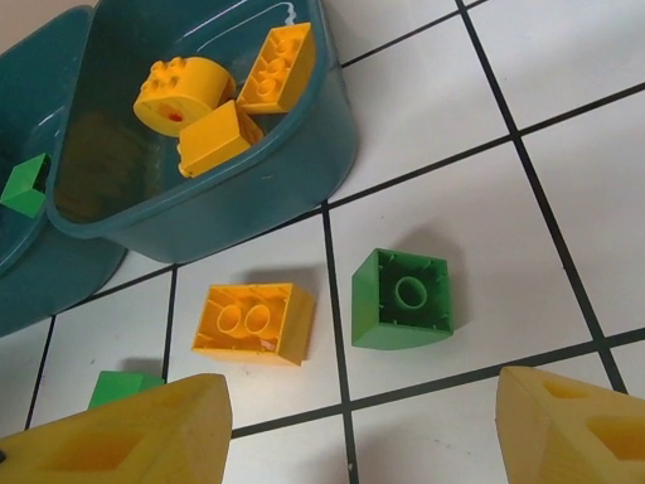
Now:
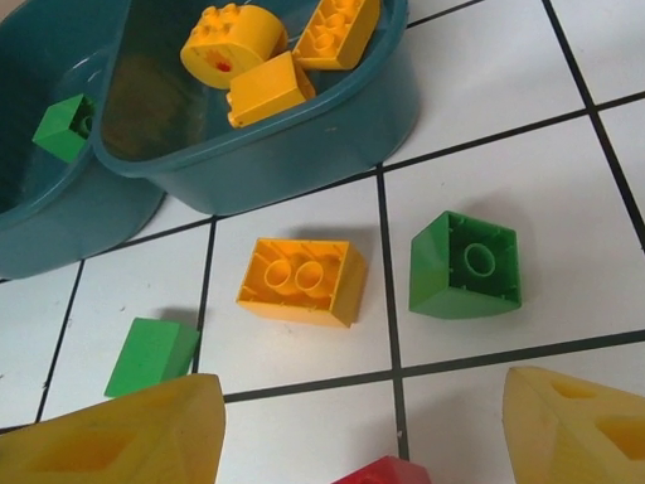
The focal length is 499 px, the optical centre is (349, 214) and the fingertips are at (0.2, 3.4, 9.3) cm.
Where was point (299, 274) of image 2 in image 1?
[248, 318]
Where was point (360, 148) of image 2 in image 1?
[304, 188]
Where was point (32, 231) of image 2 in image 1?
[2, 291]
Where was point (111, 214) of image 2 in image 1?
[78, 268]
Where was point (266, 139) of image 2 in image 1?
[214, 188]
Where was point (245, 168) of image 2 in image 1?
[197, 217]
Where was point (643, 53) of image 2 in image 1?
[559, 77]
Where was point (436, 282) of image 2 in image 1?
[370, 318]
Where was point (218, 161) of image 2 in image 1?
[171, 213]
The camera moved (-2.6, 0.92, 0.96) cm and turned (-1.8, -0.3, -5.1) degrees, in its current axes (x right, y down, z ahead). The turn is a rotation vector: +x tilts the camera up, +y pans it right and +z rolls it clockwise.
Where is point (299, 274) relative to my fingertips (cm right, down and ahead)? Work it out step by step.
In image 1: (248, 318)
Lens distortion: small
Corrected for the turn = (248, 318) rotated by (1.8, 0.3, 5.1) degrees = (243, 292)
Disparity in x = 243 - 299 = -56 px
Pixels from centre = 243 - 349 = -106 px
Depth = (focal length * move right - pixels from centre * move ahead) / disparity = (499 * (-2.6) - (-106) * 0.96) / (-56) = (-1297.4 - (-101.76)) / (-56) = -1195.64 / (-56) = 21.4 cm
Right of the camera = (x - centre x) * depth / focal length = (299 - 349) * 21.4 / 499 = -2.1 cm
Down from the camera = (y - centre y) * depth / focal length = (274 - 214) * 21.4 / 499 = 2.6 cm
Offset = (right, down, depth) - fingertips = (-2.1, 2.6, 21.4) - (0.2, 3.4, 9.3) = (-2.3, -0.8, 12.1) cm
Would the fingertips close on that exact spot? no
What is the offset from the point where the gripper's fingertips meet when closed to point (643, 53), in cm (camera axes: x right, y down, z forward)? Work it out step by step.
In image 1: (559, 77)
Lens distortion: small
Corrected for the turn = (559, 77) rotated by (1.8, 0.3, 5.1) degrees = (576, 79)
Disparity in x = 576 - 643 = -67 px
Pixels from centre = 576 - 349 = 227 px
Depth = (focal length * move right - pixels from centre * move ahead) / disparity = (499 * (-2.6) - 227 * 0.96) / (-67) = (-1297.4 - 217.92) / (-67) = -1515.32 / (-67) = 22.6 cm
Right of the camera = (x - centre x) * depth / focal length = (643 - 349) * 22.6 / 499 = 13.3 cm
Down from the camera = (y - centre y) * depth / focal length = (53 - 214) * 22.6 / 499 = -7.3 cm
Offset = (right, down, depth) - fingertips = (13.3, -7.3, 22.6) - (0.2, 3.4, 9.3) = (13.1, -10.7, 13.3) cm
Would the fingertips close on that exact spot? no
